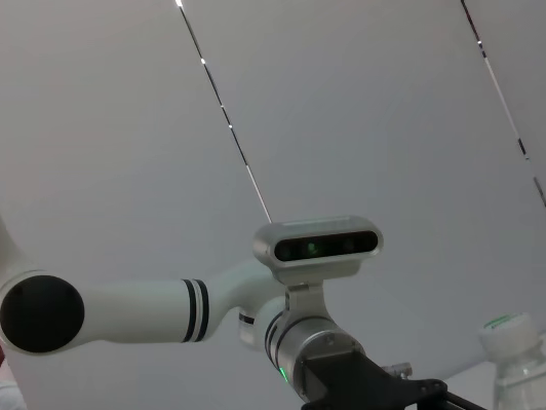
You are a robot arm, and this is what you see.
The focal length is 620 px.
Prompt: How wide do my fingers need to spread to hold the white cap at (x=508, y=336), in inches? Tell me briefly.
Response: The real-world width of the white cap at (x=508, y=336) is close to 1.2in.

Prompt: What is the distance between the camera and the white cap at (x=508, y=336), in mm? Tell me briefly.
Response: Relative to the camera, the white cap at (x=508, y=336) sits at a depth of 356mm.

